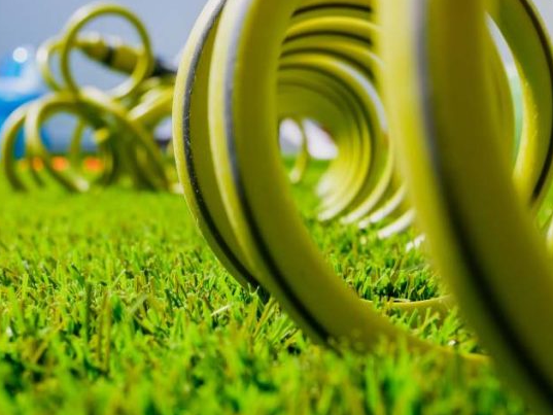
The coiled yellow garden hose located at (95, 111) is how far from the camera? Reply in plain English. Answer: The estimated depth of the coiled yellow garden hose located at (95, 111) from the camera is 2.46 m.
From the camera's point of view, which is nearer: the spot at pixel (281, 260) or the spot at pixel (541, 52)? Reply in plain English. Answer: Checking the spot at pixel (281, 260) against the spot at pixel (541, 52), the one with less depth is the spot at pixel (281, 260).
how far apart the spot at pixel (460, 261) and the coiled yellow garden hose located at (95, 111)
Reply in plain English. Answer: Between the spot at pixel (460, 261) and the coiled yellow garden hose located at (95, 111), the distance is 1.42 m.
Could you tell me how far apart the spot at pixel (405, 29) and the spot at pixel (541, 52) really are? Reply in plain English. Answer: As the crow flies, the spot at pixel (405, 29) to the spot at pixel (541, 52) is 0.37 m.
